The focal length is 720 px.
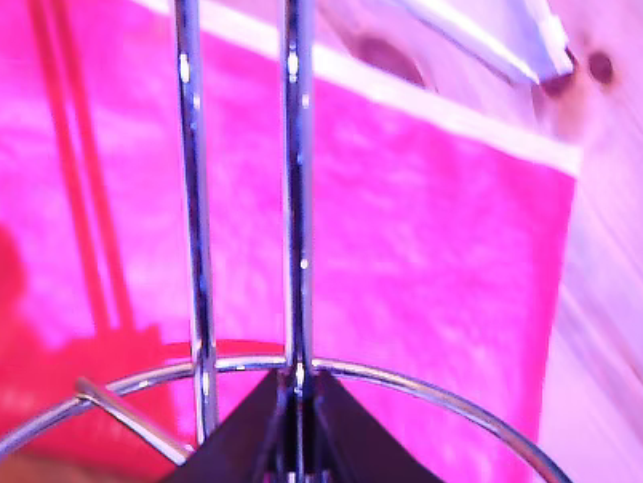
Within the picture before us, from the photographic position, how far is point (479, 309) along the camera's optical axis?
11.28 inches

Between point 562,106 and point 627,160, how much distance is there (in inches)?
1.53

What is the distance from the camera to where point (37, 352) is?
22.6 cm

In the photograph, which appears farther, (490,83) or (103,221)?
(490,83)

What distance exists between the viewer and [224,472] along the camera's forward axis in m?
0.091

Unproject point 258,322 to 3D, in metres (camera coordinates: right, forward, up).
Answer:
(-0.022, 0.254, -0.029)

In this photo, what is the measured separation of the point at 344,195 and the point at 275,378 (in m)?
0.158

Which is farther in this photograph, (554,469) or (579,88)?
(579,88)

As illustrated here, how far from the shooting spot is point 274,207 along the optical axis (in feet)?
0.867

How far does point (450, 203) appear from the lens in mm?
291

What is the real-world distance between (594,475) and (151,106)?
22.1 centimetres

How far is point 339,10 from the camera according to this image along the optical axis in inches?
11.50

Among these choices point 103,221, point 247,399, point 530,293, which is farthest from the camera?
point 530,293

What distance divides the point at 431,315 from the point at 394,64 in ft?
0.336

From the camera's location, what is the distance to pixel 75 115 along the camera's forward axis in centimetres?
24.5

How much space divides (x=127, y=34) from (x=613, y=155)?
21.3cm

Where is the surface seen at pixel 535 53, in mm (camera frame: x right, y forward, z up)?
(93, 322, 82)

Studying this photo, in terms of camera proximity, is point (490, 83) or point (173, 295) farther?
point (490, 83)

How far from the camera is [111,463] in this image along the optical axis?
0.228 m

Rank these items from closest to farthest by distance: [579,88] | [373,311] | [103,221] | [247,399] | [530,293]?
[247,399] < [103,221] < [373,311] < [530,293] < [579,88]

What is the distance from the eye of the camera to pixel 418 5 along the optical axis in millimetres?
306

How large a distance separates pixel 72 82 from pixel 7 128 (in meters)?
0.028

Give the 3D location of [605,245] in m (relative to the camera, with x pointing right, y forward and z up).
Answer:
(0.121, 0.315, -0.002)
